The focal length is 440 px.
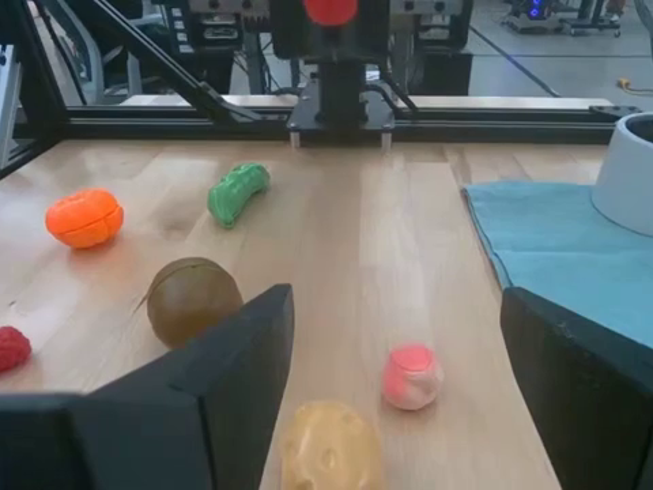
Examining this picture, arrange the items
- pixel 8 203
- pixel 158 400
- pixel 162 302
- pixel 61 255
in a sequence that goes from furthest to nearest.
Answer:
pixel 8 203, pixel 61 255, pixel 162 302, pixel 158 400

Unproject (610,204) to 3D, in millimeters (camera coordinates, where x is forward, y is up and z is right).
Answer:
(362, 35, 244)

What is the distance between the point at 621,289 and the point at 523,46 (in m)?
4.621

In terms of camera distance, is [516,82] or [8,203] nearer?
[8,203]

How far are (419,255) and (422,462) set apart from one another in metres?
0.166

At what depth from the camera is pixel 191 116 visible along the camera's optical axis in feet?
1.873

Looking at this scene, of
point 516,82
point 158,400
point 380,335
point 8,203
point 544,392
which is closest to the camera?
point 158,400

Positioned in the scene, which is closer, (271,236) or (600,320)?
(600,320)

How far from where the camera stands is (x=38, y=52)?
0.520 m

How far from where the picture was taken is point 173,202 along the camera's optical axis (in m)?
0.425

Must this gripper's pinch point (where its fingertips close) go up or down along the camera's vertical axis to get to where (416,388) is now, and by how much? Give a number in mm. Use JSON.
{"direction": "down", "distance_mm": 54}

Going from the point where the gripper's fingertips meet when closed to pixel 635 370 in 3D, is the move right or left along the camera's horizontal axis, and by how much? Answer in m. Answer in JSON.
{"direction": "right", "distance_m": 0.027}

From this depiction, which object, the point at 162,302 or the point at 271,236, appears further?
the point at 271,236

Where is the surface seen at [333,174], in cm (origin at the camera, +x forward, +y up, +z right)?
(46.1, 7.3, 0.9)

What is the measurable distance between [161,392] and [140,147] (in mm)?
532

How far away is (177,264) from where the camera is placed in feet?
0.876

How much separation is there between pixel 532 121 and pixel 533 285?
12.55 inches

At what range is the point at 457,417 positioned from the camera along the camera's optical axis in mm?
223

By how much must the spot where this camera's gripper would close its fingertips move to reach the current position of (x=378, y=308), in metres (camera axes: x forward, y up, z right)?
(0.184, -0.024, 0.017)

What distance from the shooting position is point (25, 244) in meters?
0.374

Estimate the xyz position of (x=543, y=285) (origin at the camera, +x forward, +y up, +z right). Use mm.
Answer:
(299, -28, 152)

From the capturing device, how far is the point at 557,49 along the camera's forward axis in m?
4.009

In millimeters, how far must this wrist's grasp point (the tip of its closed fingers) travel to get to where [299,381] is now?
153

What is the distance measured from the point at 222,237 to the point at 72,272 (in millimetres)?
110

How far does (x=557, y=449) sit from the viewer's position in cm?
8.1

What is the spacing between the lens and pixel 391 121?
0.515 meters

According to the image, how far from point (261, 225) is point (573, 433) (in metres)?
0.328
